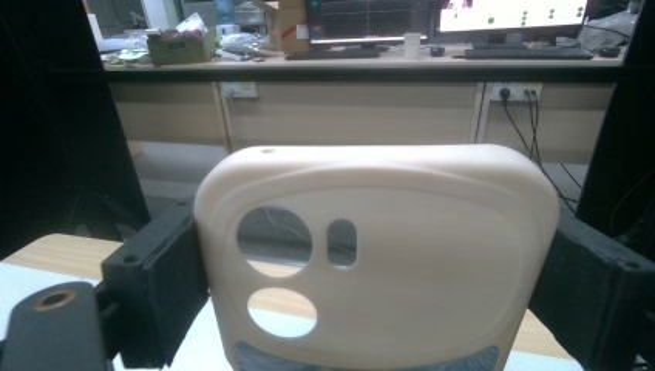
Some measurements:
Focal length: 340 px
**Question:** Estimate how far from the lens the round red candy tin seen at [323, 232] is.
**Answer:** I can't find the round red candy tin in this picture.

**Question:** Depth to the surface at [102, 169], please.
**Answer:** about 1.35 m

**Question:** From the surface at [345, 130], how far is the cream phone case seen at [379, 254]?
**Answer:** about 1.54 m

